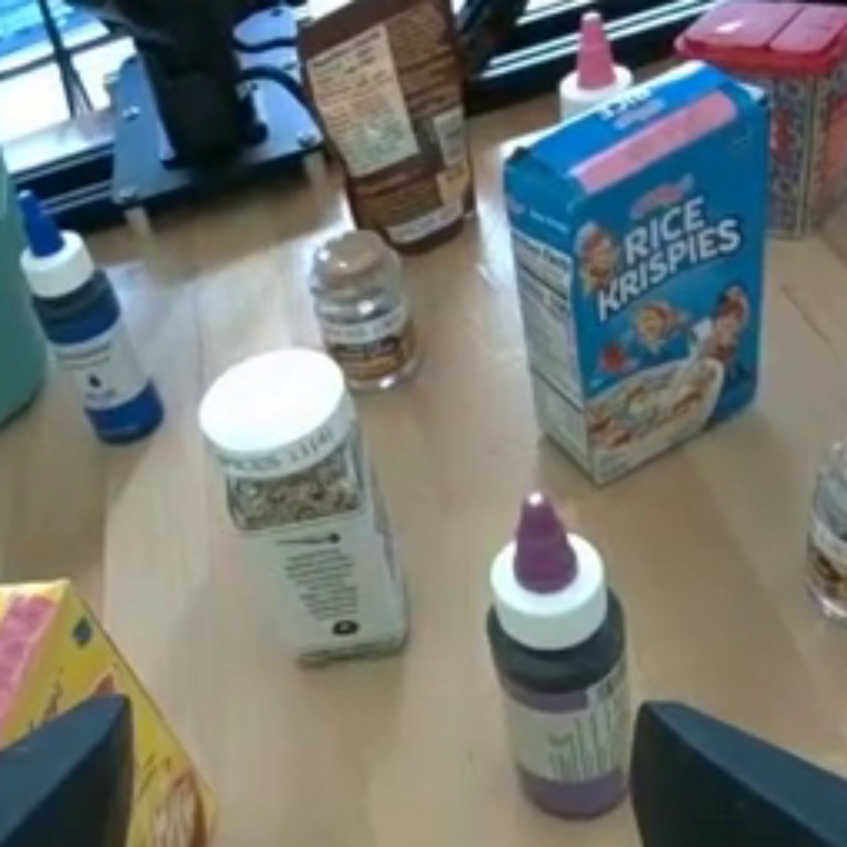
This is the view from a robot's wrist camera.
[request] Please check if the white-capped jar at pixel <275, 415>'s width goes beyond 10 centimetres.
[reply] No.
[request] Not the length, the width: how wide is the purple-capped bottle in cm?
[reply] 3.2 centimetres.
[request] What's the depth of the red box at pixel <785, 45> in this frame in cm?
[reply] 42.7 centimetres.
